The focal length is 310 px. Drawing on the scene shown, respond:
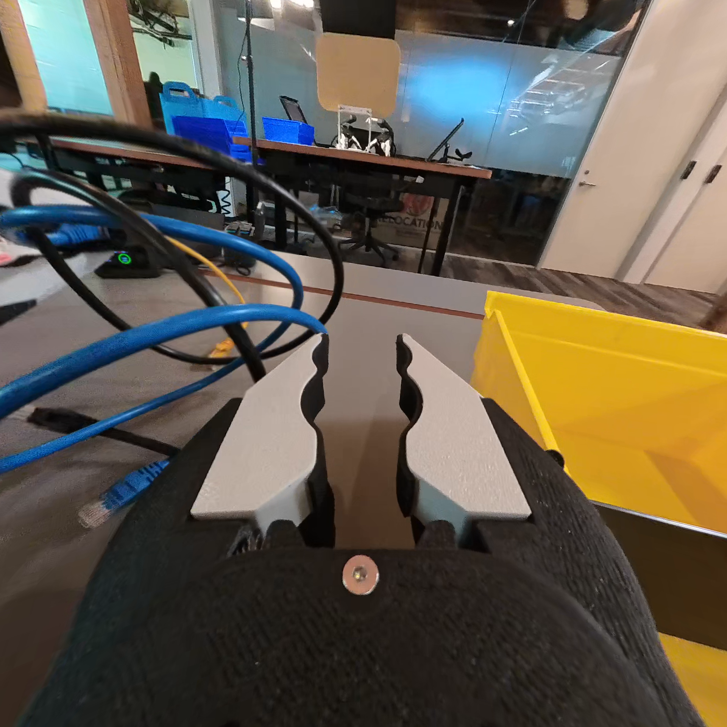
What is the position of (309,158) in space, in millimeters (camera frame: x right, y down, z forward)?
(-265, -1006, 1496)

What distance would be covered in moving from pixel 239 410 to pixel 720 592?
0.20 m

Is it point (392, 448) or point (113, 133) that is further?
point (392, 448)

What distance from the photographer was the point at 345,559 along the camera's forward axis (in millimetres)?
52

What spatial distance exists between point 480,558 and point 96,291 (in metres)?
0.48

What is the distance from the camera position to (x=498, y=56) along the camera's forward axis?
9.115 feet

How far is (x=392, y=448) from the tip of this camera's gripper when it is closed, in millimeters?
104

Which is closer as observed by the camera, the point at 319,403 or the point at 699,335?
the point at 319,403

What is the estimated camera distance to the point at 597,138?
2.97 m

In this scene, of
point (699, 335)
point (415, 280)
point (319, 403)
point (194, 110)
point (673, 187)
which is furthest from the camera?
point (673, 187)

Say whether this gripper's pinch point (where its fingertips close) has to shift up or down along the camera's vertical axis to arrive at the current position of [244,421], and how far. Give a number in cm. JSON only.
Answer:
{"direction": "down", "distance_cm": 3.0}

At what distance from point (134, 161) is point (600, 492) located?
2.40 metres

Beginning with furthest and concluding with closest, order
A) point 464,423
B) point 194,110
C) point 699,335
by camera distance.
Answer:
point 194,110, point 699,335, point 464,423

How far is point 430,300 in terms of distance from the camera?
478 millimetres

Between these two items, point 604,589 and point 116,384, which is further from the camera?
point 116,384

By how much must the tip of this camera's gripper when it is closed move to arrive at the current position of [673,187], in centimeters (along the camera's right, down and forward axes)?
(313.8, -177.2, 293.5)

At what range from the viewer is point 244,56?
8.950 feet

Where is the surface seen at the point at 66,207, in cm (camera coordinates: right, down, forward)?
(-10.0, -5.3, 10.3)

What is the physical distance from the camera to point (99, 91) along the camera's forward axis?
3.09 metres

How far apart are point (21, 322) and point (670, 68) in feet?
15.13

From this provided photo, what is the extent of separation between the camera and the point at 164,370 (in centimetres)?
26.4

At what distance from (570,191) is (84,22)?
16.357 feet

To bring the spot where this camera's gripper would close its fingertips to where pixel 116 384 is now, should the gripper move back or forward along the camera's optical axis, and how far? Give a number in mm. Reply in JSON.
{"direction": "forward", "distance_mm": 89}

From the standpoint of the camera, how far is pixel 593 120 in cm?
294.2

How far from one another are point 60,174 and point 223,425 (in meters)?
0.10

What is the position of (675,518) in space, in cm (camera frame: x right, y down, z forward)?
(20.1, 10.0, 19.7)

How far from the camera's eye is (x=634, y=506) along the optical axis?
200mm
